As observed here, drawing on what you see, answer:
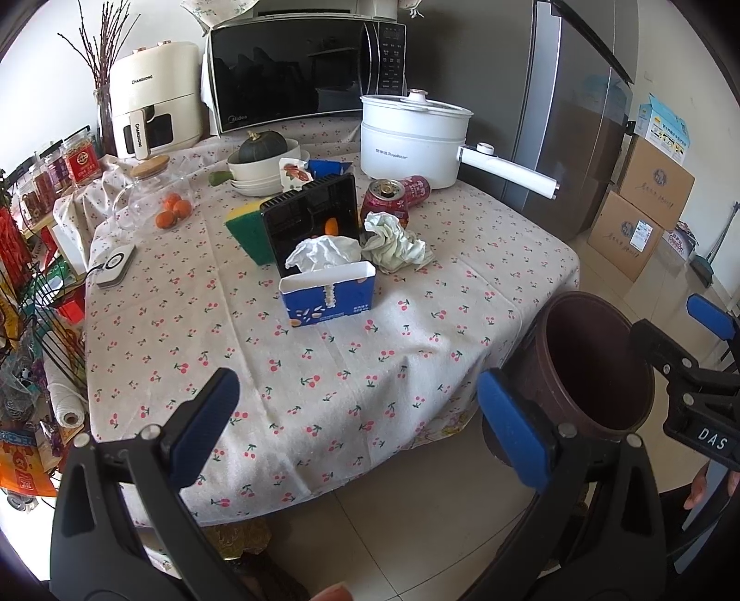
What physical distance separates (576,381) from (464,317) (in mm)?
401

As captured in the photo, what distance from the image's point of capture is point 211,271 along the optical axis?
1.176ft

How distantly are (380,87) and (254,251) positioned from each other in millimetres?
517

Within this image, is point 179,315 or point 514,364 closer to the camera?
point 179,315

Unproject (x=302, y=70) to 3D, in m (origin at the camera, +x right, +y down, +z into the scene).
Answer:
(-0.118, -0.473, 0.469)

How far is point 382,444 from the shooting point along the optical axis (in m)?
0.258

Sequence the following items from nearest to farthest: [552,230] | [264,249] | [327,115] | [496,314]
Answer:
[496,314], [264,249], [327,115], [552,230]

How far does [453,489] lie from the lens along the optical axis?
1.372 feet

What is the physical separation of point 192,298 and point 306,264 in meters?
0.165

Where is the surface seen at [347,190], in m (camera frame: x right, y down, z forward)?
(-0.012, -0.116, 0.315)

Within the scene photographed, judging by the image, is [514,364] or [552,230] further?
[552,230]

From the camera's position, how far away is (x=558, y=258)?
39.4cm

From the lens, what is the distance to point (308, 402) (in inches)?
9.35

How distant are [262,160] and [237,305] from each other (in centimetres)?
29.0

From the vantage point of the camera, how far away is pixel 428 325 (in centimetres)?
28.8

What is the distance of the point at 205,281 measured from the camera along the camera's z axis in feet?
1.130

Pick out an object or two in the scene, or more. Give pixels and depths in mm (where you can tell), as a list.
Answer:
- black tray (310, 217): 310 mm
- blue carton (331, 296): 281 mm
- blue packet (328, 167)
- brown bin (596, 323): 377 mm
- rack (57, 333)
- green-and-yellow sponge (243, 227): 311 mm

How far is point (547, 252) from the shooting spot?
1.330 feet
